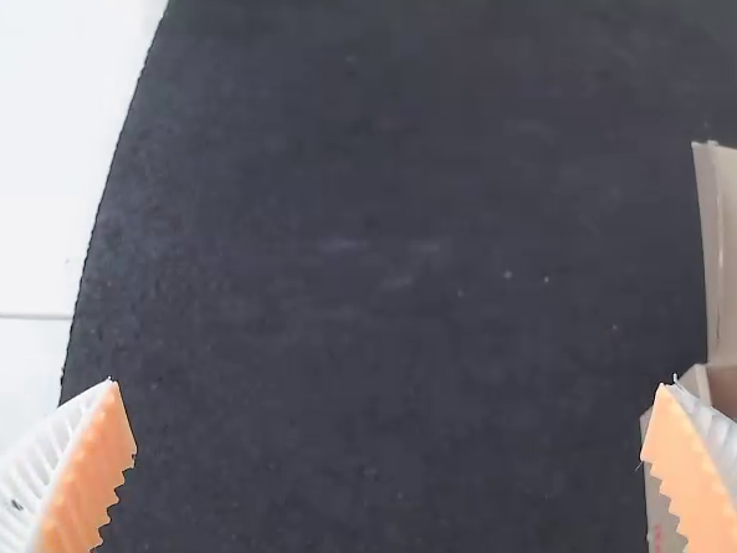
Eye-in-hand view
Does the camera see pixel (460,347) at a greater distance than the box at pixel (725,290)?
yes
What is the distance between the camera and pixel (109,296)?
~0.430 metres
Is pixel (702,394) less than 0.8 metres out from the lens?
yes
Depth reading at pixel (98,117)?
~0.522 metres
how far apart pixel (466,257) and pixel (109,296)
~0.241 metres
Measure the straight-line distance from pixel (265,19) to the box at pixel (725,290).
~0.449 metres
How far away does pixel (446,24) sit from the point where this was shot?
~0.575 metres
